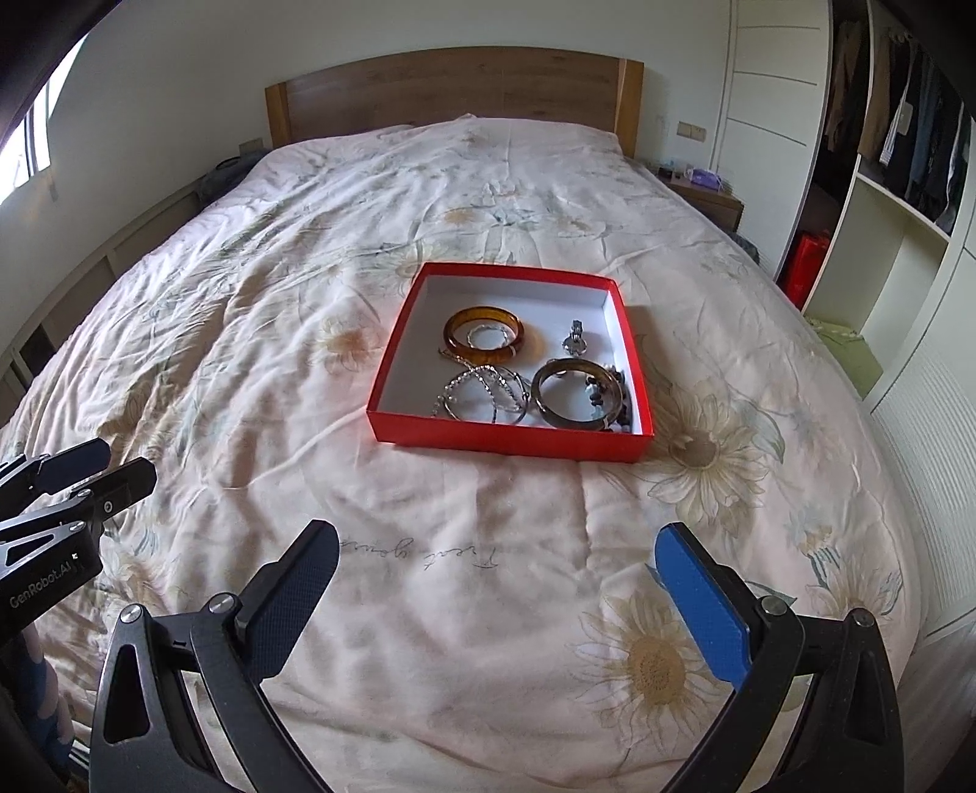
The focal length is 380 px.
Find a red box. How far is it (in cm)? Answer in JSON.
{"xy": [507, 437], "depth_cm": 26.0}
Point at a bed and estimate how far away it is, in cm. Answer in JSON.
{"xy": [305, 305], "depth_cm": 40.6}
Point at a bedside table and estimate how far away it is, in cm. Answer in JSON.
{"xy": [711, 196], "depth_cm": 130.9}
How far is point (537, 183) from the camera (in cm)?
75.6
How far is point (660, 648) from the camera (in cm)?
17.4
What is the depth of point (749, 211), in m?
1.27
